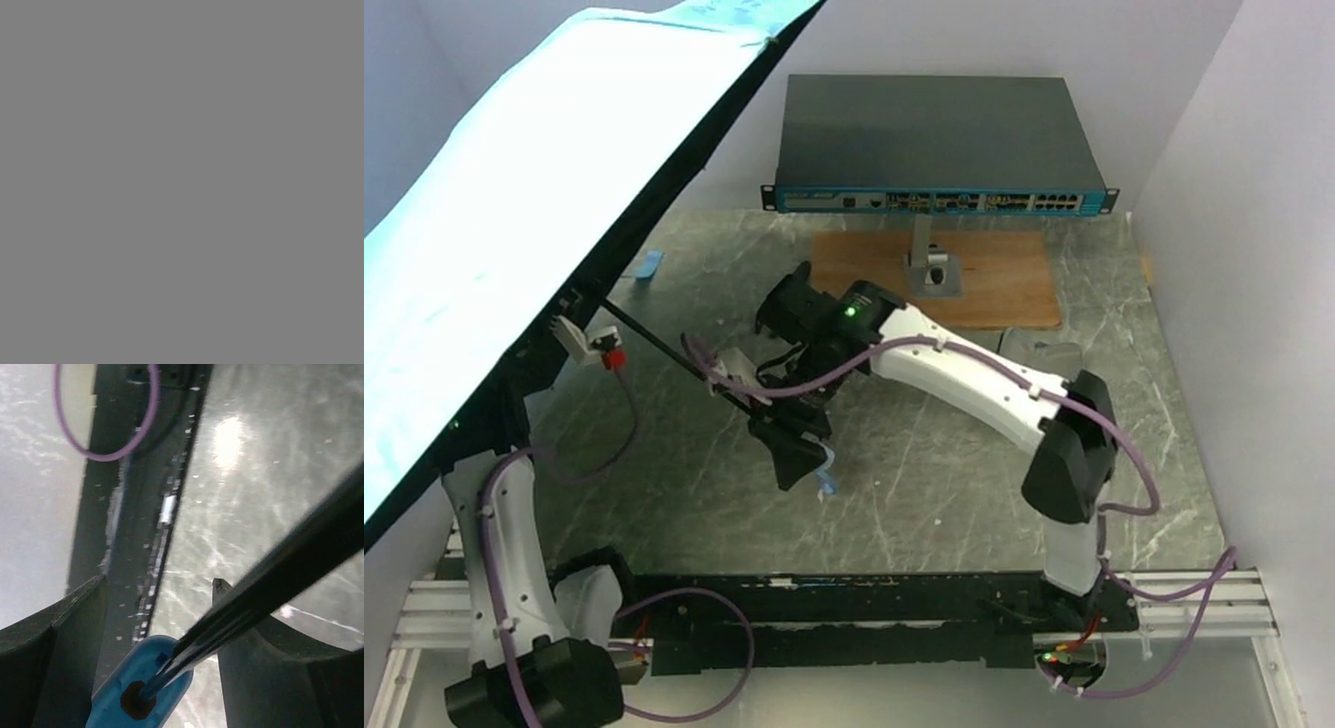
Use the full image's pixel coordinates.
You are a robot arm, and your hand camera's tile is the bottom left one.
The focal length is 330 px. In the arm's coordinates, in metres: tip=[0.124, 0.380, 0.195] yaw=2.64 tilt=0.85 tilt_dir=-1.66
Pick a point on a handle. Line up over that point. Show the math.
Handle: at (146, 692)
Spot straight below the gripper: (245, 544)
Error right in the picture ~ 0.003 m
Error up in the picture ~ -0.043 m
Picture right, in the arm's axes = (cos(yaw), sin(yaw)) = (cos(2.64), sin(2.64)) = (-0.877, 0.481)
Picture up, in the arm's axes = (-sin(yaw), cos(yaw)) = (-0.481, -0.877)
Move = error right * picture right + error up * picture up = 0.003 * (-0.877, 0.481) + (-0.043) * (-0.481, -0.877) = (0.018, 0.039) m
Target = tip + move = (0.124, 0.380) + (0.018, 0.039) = (0.142, 0.419) m
Length of the move = sqrt(0.018**2 + 0.039**2) = 0.043 m
Lined up before moving (within 0.02 m)? 0.043 >= 0.02, so no
